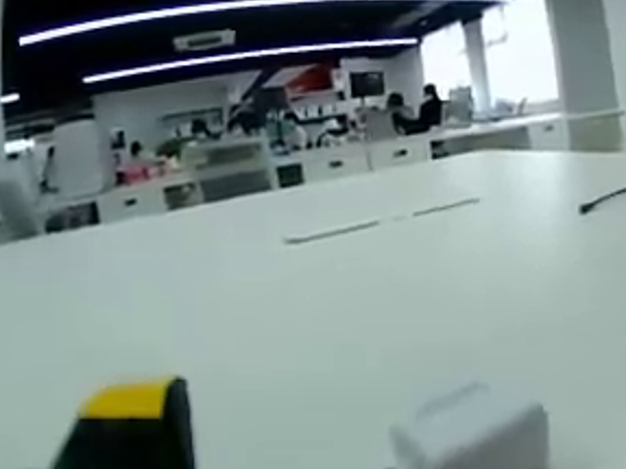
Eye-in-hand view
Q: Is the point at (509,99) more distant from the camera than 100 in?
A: Yes
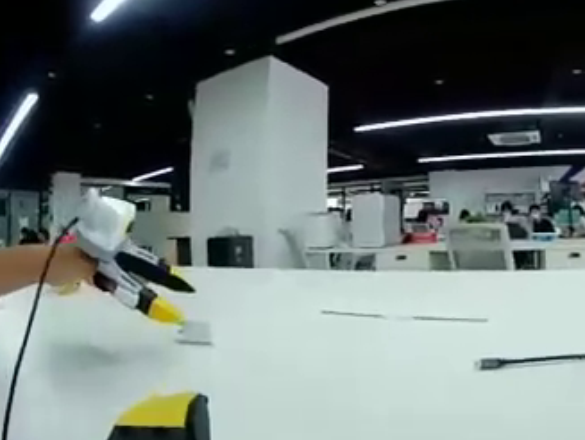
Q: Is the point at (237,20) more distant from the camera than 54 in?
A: Yes
